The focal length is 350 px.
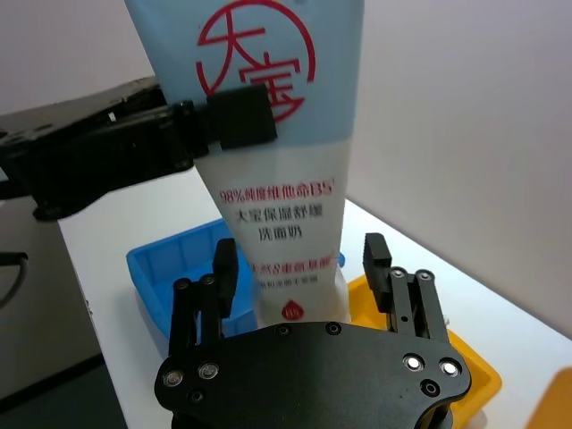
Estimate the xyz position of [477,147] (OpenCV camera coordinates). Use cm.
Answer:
(26.7, -9.3, 48.7)

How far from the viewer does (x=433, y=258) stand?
590mm

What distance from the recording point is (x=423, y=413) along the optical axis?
0.095m

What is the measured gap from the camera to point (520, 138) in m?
0.440

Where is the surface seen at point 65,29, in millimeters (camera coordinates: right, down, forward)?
(-418, -350, 659)

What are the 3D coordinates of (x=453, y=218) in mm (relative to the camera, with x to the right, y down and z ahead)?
(265, 6, 555)

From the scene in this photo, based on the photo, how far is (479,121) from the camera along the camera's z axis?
0.474m

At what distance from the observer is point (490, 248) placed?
1.712 ft

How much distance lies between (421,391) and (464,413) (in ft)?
0.892

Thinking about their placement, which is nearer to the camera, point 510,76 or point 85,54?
point 510,76

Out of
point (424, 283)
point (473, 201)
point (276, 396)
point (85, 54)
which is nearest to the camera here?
point (276, 396)

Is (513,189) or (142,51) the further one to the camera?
(142,51)

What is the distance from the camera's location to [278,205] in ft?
0.406

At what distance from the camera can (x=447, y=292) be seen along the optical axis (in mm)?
525

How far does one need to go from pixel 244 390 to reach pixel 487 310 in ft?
1.660

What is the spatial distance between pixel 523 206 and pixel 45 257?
0.993m

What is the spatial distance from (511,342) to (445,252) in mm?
171

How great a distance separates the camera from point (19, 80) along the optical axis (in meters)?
0.664

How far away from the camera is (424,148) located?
0.557m

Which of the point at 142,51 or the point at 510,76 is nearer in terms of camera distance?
the point at 510,76

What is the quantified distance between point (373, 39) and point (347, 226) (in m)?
0.321

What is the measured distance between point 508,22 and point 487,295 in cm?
36.8

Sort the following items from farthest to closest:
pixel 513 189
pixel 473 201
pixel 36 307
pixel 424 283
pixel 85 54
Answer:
pixel 36 307 > pixel 85 54 > pixel 473 201 > pixel 513 189 > pixel 424 283
